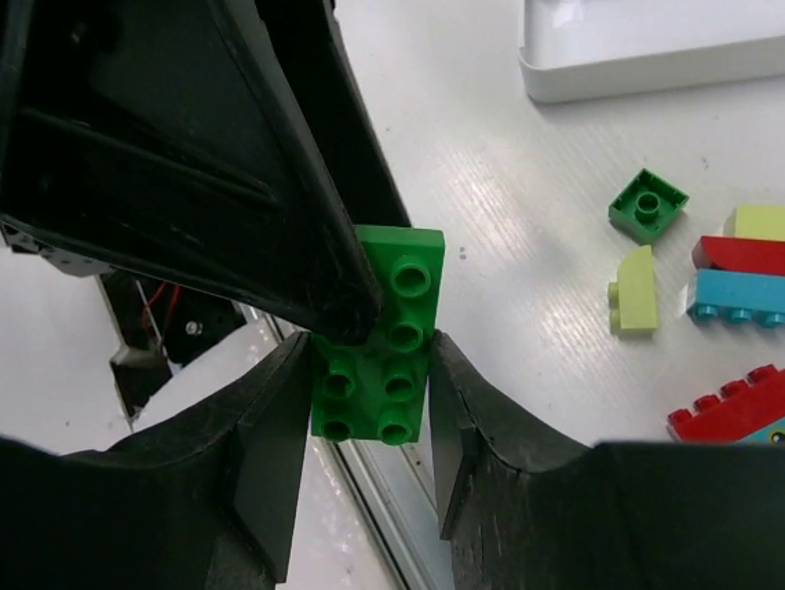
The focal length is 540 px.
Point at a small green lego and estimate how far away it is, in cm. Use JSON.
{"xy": [649, 203], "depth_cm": 32.8}
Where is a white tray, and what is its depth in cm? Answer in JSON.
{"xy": [741, 21], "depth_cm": 34.1}
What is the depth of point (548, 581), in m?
0.047
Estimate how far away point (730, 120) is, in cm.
33.3
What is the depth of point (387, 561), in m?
0.345
